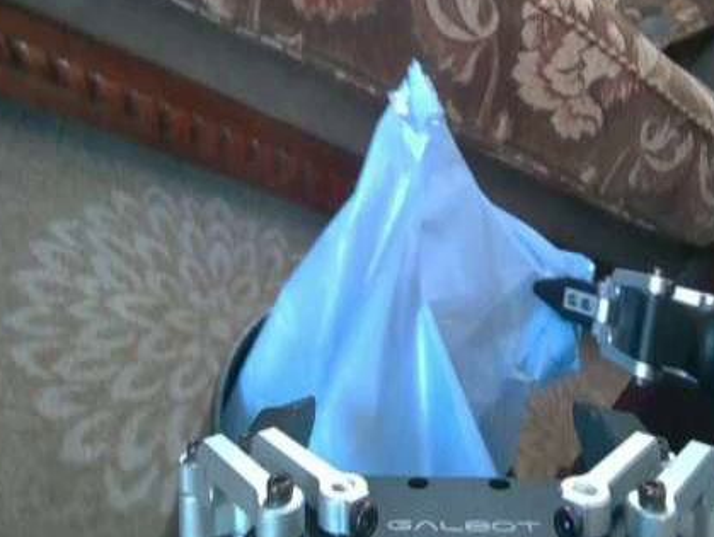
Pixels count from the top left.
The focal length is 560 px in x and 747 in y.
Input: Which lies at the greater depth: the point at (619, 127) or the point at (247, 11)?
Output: The point at (619, 127) is the more distant one.
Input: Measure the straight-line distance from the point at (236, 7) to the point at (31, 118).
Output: My estimate is 38.5 cm.
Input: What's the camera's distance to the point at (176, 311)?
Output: Depth: 72.1 cm.
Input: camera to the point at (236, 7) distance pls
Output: It's about 62.3 cm away.
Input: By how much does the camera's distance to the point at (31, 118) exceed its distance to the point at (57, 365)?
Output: 22.4 cm behind.
